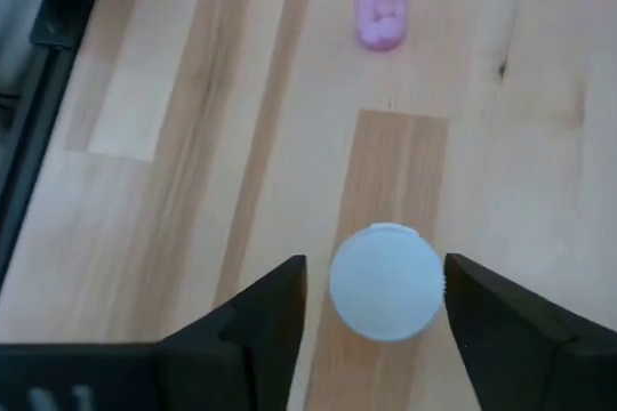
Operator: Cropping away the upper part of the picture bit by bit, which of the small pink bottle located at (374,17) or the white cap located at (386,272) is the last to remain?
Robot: the white cap
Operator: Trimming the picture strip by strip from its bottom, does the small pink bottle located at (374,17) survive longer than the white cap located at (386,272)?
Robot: yes
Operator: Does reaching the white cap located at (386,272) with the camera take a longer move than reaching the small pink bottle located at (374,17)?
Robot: no
